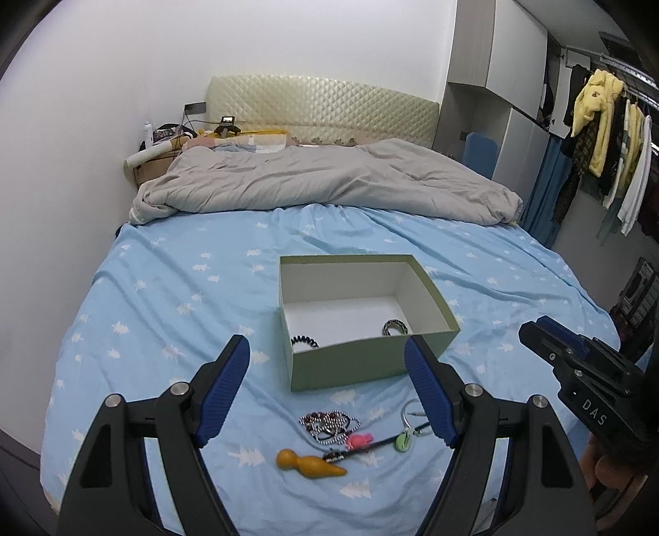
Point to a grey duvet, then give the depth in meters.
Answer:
(330, 186), 0.767 meters

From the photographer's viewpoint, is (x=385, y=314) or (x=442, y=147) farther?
(x=442, y=147)

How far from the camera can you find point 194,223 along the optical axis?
63.8 cm

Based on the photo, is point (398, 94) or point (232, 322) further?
point (398, 94)

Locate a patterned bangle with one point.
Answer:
(396, 324)

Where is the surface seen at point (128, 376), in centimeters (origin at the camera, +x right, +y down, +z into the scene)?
(-30.8, 16.3, 28.0)

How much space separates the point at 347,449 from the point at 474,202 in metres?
1.04

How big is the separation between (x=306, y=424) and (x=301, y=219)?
0.53 m

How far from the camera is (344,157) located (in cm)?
111.6

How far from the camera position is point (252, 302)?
44.7 centimetres

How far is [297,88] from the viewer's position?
4.491 feet

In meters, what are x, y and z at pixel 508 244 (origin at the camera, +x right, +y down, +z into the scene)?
(0.707, -0.107, 0.792)

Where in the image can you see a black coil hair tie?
(305, 341)

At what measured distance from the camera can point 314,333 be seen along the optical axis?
0.41 m

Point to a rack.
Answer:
[644, 98]

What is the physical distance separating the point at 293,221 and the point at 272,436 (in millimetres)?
545

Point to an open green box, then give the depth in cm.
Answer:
[371,365], 32.0 cm

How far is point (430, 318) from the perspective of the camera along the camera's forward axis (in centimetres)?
39.0

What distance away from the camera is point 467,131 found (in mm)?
1734

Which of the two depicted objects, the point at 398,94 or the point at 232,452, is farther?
the point at 398,94

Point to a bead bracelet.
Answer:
(330, 425)

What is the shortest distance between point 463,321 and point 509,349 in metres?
0.13

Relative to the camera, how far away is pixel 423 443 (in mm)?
270
